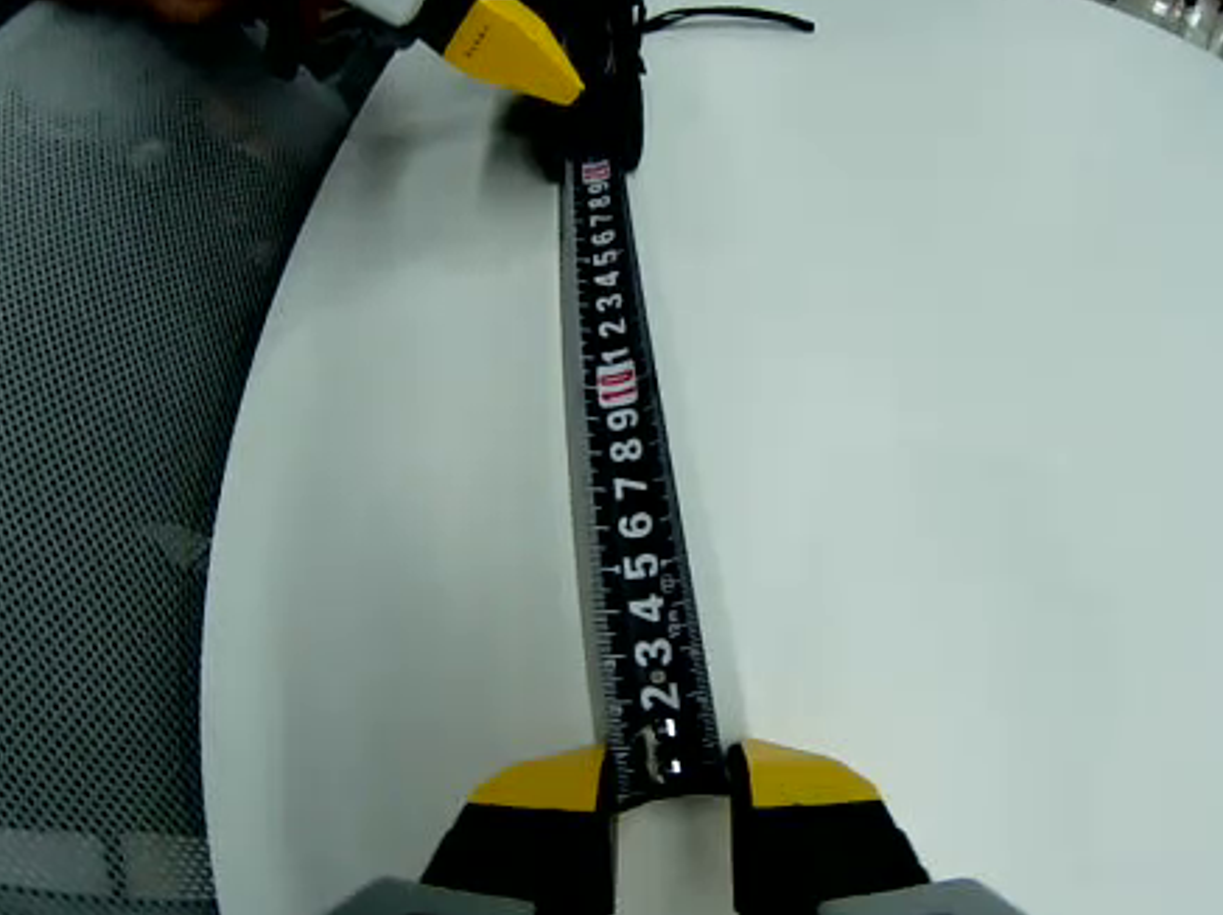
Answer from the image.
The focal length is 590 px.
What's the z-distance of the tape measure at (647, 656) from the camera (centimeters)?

About 12.3 centimeters.

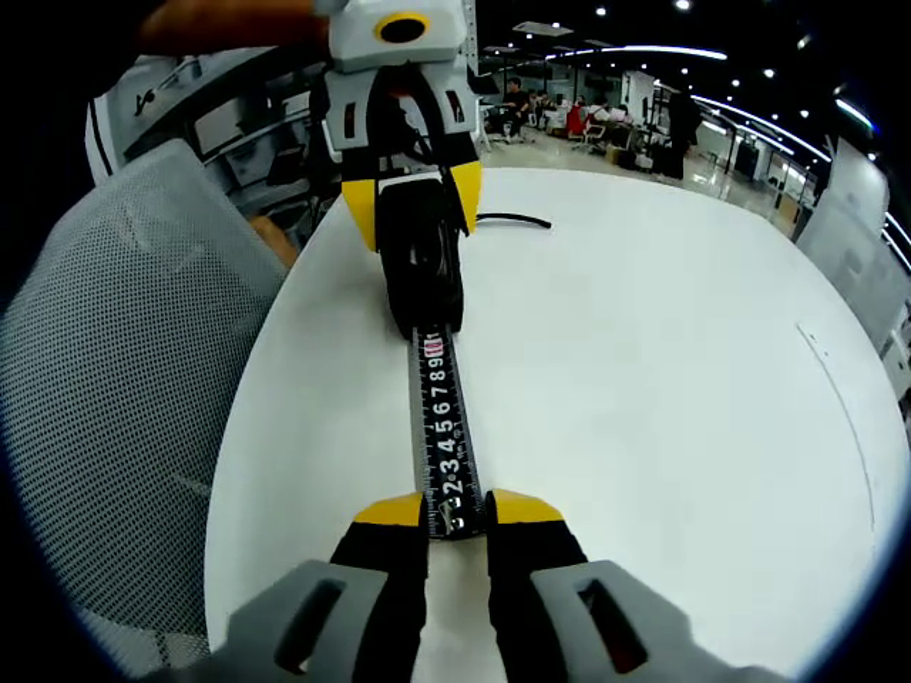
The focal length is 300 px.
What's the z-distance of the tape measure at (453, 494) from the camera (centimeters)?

About 11.5 centimeters.

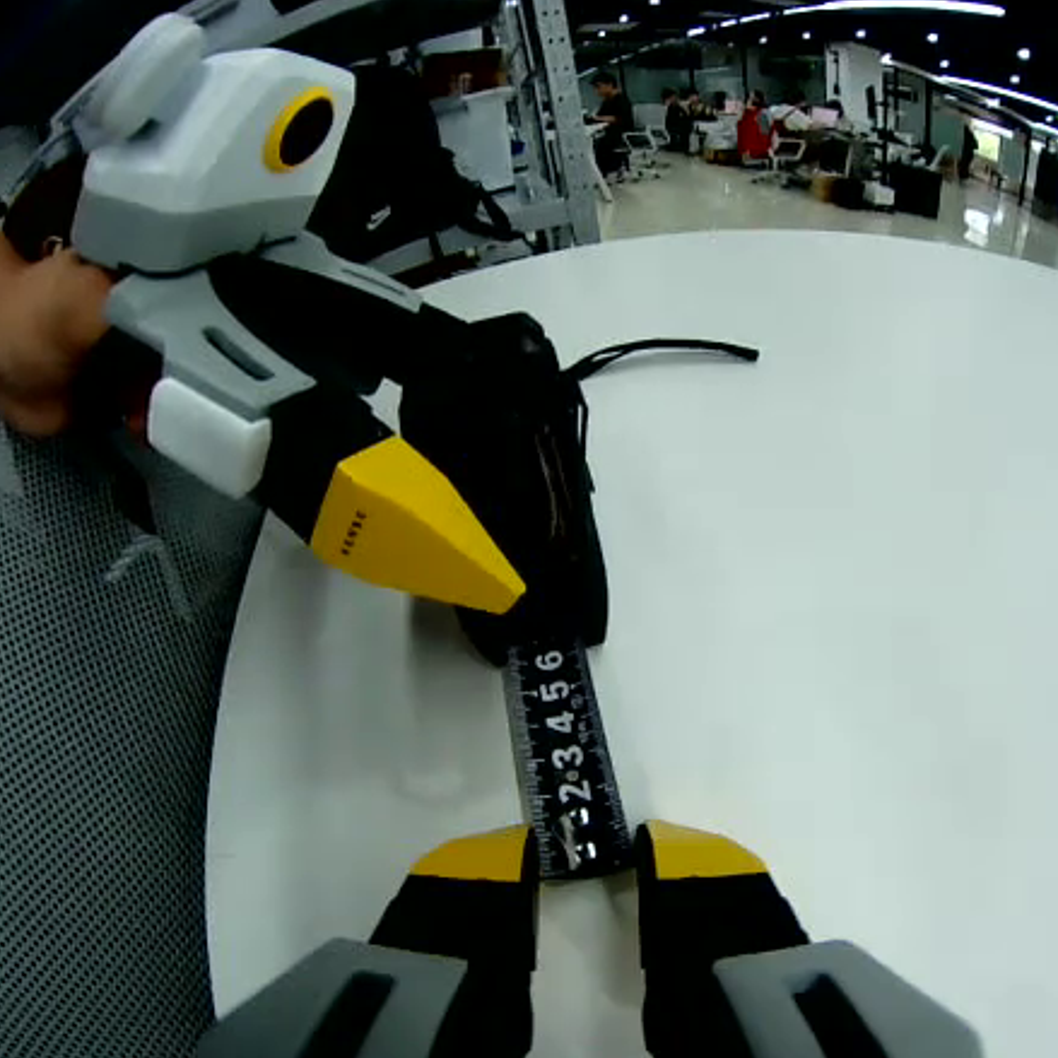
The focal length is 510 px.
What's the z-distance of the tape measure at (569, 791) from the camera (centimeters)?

About 12.0 centimeters.

